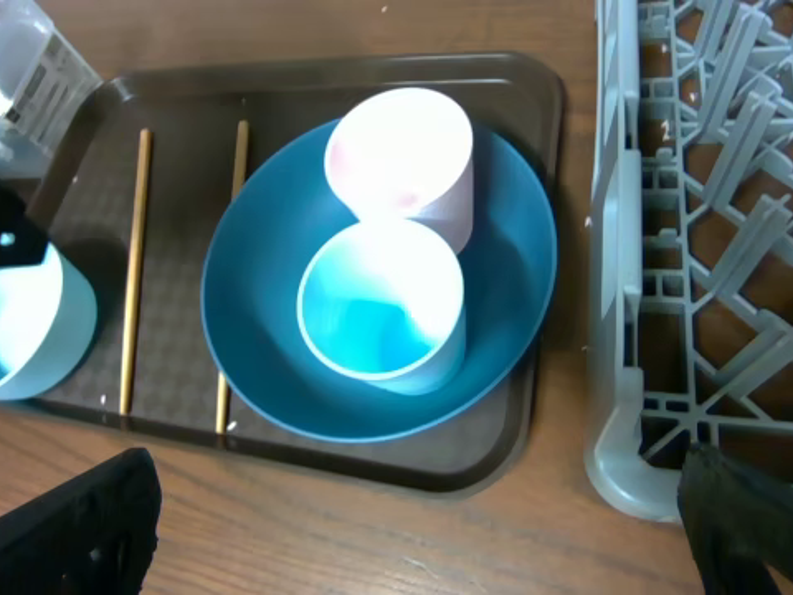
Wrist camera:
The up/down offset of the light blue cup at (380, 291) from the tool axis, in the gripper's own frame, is 0.047 m down.
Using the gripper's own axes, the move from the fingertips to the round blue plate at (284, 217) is 0.080 m to the left, 0.027 m down and 0.263 m forward.
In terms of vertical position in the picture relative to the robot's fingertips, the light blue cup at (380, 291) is further up.
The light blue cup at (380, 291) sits 0.196 m from the gripper's fingertips.
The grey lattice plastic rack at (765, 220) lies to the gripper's right.
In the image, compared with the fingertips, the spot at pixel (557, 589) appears lower.
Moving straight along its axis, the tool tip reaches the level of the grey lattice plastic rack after 0.154 m.
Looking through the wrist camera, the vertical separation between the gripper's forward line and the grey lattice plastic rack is 0.004 m up.
